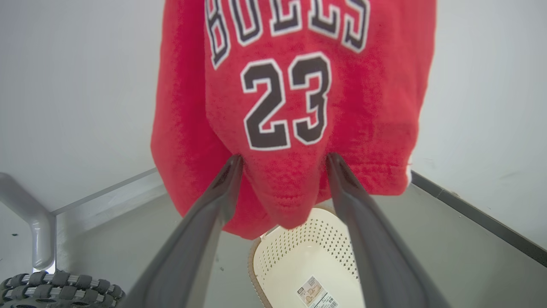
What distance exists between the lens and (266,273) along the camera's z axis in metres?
0.508

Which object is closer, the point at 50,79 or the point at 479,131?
the point at 50,79

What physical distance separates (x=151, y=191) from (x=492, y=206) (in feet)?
3.528

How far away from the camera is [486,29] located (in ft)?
1.509

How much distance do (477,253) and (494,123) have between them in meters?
0.395

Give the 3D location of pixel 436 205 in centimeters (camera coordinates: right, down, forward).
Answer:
(57.7, 13.0, 72.7)

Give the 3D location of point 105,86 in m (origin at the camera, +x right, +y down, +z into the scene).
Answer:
(-0.434, -0.212, 0.523)

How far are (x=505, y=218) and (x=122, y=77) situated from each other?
112.1cm

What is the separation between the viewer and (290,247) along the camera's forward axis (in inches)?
20.57

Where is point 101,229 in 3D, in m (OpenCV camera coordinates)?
(-0.535, 0.189, 0.629)

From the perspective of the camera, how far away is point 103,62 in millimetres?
497

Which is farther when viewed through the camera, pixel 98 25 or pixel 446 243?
pixel 446 243

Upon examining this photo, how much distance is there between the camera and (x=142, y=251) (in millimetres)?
588

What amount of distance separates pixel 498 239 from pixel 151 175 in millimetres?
1170

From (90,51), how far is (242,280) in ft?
2.221

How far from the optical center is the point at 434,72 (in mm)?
579

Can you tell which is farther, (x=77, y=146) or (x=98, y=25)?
(x=77, y=146)

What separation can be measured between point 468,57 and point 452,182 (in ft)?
1.186

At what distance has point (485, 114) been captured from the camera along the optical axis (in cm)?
52.0

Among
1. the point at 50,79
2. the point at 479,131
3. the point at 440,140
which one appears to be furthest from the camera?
the point at 440,140

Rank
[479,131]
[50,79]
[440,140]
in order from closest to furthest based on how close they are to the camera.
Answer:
[50,79]
[479,131]
[440,140]

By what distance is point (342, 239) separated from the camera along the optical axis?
18.63 inches

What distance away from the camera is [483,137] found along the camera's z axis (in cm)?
54.1
